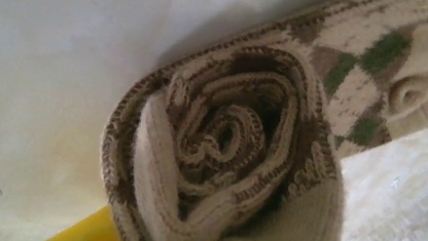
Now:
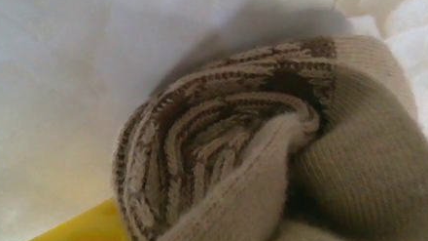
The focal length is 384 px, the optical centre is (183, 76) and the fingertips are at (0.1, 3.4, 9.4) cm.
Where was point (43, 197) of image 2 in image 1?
[87, 165]
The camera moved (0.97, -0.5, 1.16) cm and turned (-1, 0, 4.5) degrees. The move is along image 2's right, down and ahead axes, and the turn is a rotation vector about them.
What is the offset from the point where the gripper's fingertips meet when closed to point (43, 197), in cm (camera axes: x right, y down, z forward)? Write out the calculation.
In image 1: (87, 165)
Lens distortion: small
Corrected for the turn = (87, 165) rotated by (1, 0, -4.5) degrees = (94, 165)
Disparity in x = 94 - 43 = 51 px
Pixels from centre = 94 - 183 = -89 px
Depth = (focal length * move right - pixels from centre * move ahead) / disparity = (384 * 0.97 - (-89) * 1.16) / 51 = (372.48 - (-103.24)) / 51 = 475.72 / 51 = 9.3 cm
Right of the camera = (x - centre x) * depth / focal length = (43 - 183) * 9.3 / 384 = -3.4 cm
Down from the camera = (y - centre y) * depth / focal length = (197 - 76) * 9.3 / 384 = 2.9 cm
From the fingertips = (right, down, depth) - fingertips = (-3.4, 2.9, 9.3) - (0.1, 3.4, 9.4) = (-3.5, -0.5, -0.1) cm
Would closing now pinch that exact spot? maybe
